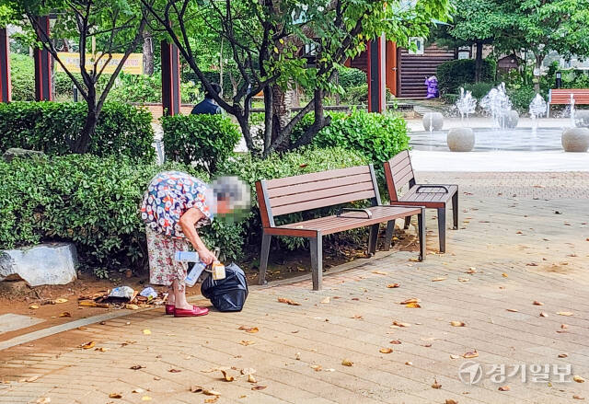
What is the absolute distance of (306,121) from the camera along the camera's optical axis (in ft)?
34.2

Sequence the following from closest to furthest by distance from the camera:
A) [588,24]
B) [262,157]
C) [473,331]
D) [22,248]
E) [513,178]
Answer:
1. [473,331]
2. [22,248]
3. [262,157]
4. [513,178]
5. [588,24]

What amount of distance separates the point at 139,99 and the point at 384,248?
22.6 metres

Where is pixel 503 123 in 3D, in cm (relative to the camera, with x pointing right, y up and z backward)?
(697, 260, -2872)

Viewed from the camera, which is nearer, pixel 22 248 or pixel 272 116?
pixel 22 248

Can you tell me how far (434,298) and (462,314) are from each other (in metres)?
0.45

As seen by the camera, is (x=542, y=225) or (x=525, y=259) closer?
(x=525, y=259)

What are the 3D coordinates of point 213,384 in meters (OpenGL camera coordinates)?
(-0.41, -0.92, -4.36)

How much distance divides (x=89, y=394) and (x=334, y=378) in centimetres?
123

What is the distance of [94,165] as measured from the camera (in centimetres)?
747

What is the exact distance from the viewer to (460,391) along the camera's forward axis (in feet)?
13.9

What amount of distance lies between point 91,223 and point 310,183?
5.95 ft

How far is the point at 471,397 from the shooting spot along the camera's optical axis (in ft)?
13.6

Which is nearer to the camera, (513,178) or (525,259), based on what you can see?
(525,259)

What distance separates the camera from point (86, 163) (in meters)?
7.59

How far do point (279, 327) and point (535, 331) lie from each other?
62.2 inches

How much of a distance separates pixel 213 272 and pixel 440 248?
3017 millimetres

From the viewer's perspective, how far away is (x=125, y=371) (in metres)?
4.58

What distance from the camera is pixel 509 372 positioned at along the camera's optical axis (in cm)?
452

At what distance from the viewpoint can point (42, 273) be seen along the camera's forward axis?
644 centimetres

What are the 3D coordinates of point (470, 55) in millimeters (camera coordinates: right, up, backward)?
(8647, 7179, -42312)

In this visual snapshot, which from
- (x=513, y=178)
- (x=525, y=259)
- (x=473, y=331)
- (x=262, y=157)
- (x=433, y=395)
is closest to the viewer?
(x=433, y=395)

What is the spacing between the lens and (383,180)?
9133mm
